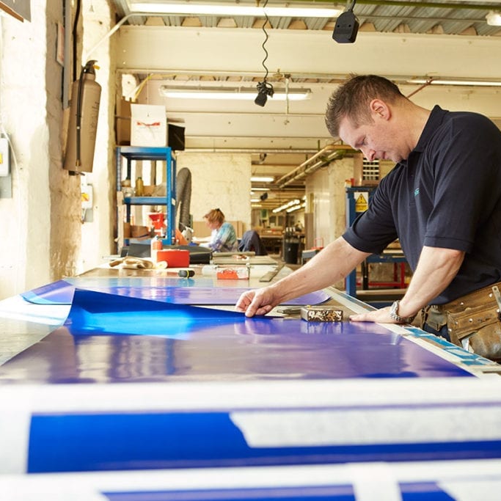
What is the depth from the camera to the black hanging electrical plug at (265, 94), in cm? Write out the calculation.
Edges: (270, 83), (254, 103)
Actual size across the line of sight: about 26.5 cm
Size in the image = sqrt((270 - 254)^2 + (103 - 83)^2) = 26 px
Focal length: about 630 px
Distance = focal length * actual size / size in the image = 630 * 26.5 / 26 = 642.1 cm
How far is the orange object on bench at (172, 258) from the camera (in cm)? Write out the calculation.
Edges: (155, 258), (189, 258)
Actual size across the line of sight: about 20.9 cm
Size in the image = 189 - 155 = 34 px
Distance = focal length * actual size / size in the image = 630 * 20.9 / 34 = 387.3 cm
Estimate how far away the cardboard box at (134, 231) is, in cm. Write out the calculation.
Edges: (123, 230), (149, 231)
Actual size across the line of sight: about 27.2 cm
Size in the image = sqrt((149 - 123)^2 + (231 - 230)^2) = 26 px
Distance = focal length * actual size / size in the image = 630 * 27.2 / 26 = 659.1 cm
